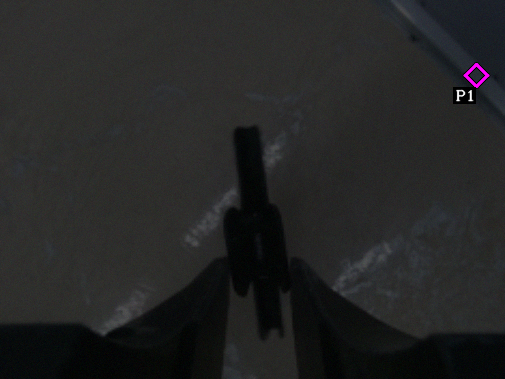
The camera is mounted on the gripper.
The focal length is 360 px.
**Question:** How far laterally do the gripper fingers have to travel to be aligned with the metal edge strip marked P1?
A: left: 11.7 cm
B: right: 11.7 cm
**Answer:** B

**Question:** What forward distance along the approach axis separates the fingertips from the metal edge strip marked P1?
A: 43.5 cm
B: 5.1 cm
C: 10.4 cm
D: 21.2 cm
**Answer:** C

